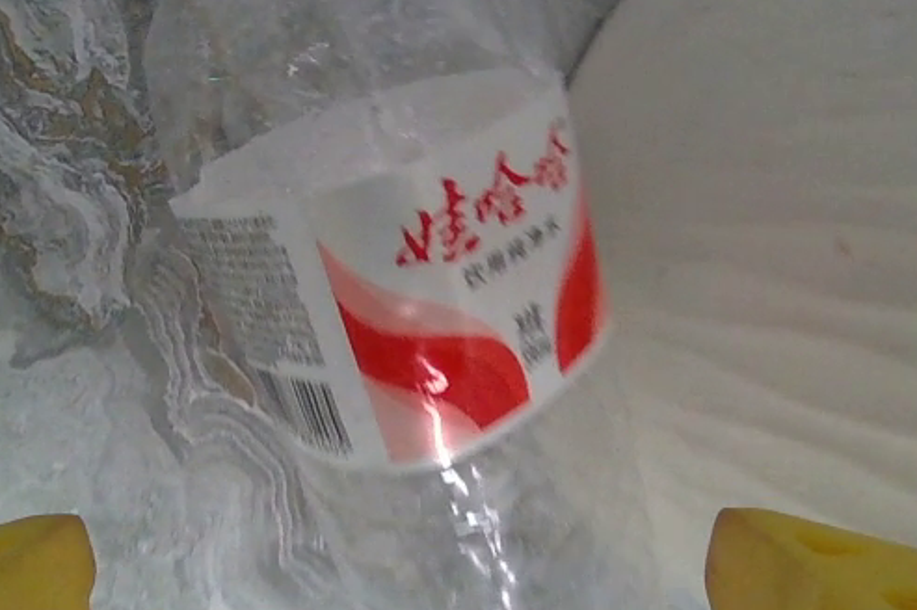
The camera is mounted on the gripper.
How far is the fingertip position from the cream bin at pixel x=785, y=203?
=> 9.8 centimeters
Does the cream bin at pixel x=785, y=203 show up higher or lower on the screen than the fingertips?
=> higher
